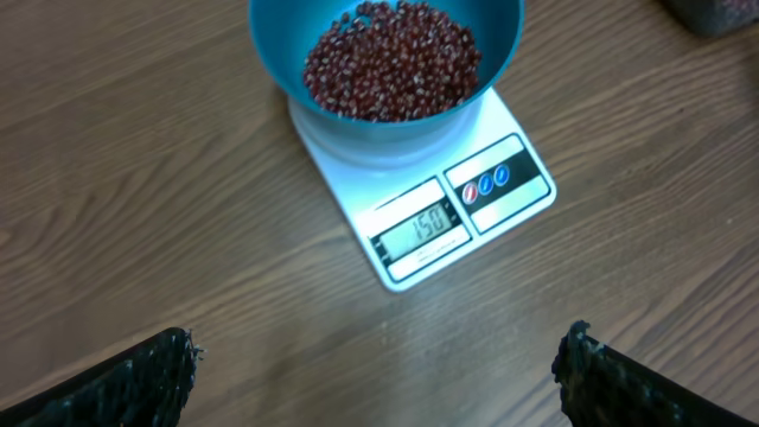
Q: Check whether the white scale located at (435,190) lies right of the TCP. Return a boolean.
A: True
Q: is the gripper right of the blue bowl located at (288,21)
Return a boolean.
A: True
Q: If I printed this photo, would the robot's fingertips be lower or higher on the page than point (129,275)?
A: Lower
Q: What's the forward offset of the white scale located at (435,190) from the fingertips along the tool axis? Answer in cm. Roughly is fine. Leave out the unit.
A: 20
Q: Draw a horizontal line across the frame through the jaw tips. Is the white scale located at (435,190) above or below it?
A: Above
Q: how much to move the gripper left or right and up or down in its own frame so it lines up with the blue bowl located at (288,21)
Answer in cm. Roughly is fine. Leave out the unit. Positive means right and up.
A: [-6, 8]
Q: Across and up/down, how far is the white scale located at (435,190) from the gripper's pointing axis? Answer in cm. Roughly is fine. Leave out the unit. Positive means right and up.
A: [4, -4]
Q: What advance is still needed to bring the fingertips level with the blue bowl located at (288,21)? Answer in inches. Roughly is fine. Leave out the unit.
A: 9
